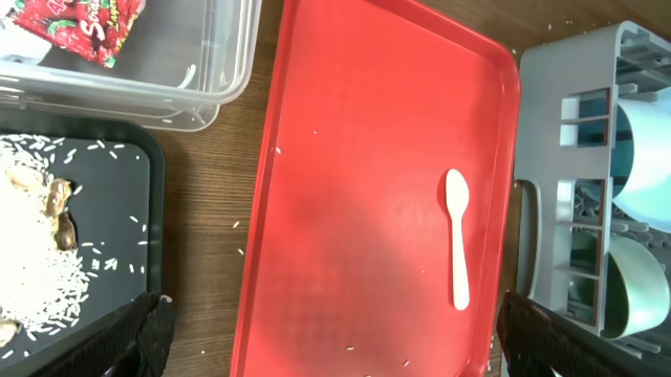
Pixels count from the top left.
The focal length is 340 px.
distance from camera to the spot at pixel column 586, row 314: 14 inches
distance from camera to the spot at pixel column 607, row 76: 14 inches
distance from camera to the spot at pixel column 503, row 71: 16 inches
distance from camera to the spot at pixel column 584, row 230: 14 inches
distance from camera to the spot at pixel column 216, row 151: 10 inches
